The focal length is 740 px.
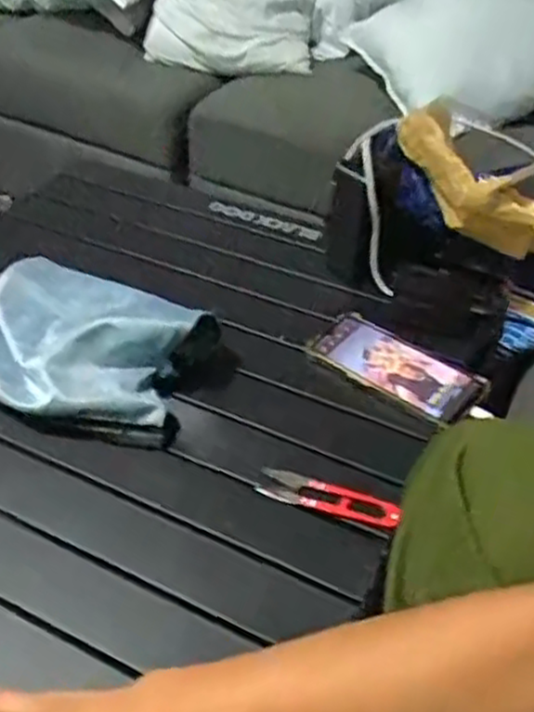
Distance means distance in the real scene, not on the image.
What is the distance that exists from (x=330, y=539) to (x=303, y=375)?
0.628ft

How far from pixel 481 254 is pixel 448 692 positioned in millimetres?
559

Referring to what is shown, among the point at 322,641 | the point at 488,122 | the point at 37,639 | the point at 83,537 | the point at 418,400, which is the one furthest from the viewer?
the point at 488,122

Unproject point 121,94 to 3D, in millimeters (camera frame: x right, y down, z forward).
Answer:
(-298, -536, 1491)

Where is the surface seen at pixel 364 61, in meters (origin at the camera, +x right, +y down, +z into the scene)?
(0.174, -0.524, 1.300)

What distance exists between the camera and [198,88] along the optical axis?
4.649 feet

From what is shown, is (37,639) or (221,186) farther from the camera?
(221,186)

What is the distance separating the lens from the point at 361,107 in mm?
1317

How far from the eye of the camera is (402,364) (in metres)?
0.72

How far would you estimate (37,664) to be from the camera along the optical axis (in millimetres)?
496

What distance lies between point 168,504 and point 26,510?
11.2 centimetres

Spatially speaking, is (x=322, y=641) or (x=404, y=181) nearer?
(x=322, y=641)

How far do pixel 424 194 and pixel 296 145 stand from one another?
41.3 centimetres

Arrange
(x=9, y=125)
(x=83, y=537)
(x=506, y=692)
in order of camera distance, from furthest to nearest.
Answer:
(x=9, y=125)
(x=83, y=537)
(x=506, y=692)

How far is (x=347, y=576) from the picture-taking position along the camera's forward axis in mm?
557

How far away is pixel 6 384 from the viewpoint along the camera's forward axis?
653mm

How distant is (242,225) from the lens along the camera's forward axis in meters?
0.95

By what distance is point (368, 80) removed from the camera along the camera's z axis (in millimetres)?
1281

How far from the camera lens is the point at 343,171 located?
0.78 meters

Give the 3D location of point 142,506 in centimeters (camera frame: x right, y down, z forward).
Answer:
(-10.0, 12.0, 59.7)

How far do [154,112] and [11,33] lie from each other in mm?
340

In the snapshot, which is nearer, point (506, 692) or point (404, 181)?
point (506, 692)

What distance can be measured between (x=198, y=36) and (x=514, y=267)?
32.76 inches
